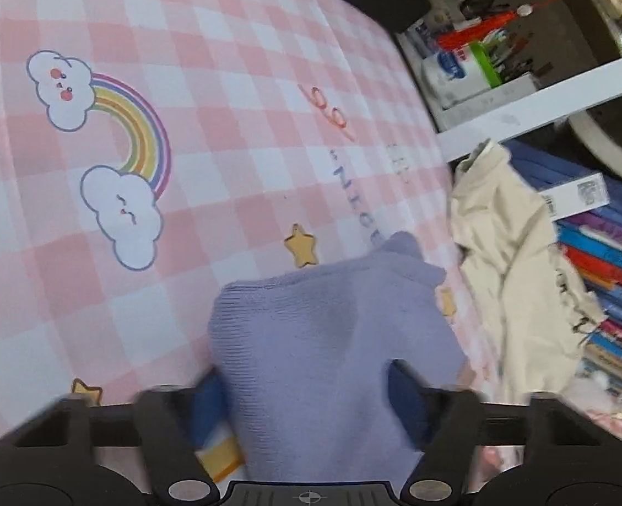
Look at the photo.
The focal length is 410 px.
Q: Find the real distance, not the image one, between the point at 620,414 and the point at 466,3. Give it in inches.
A: ~26.3 in
Q: Need depth of the point at 466,3 from the camera. Give it in inches.
A: ~22.5 in
Q: Estimate the camera's range to the point at 264,214. Give it in inches.
A: ~8.1 in
Q: Give the depth of the point at 620,414 relative to the camera. Give it in inches.
A: ~14.9 in
Q: What's the camera depth reading for the point at 355,182? Give it in inches.
A: ~11.4 in
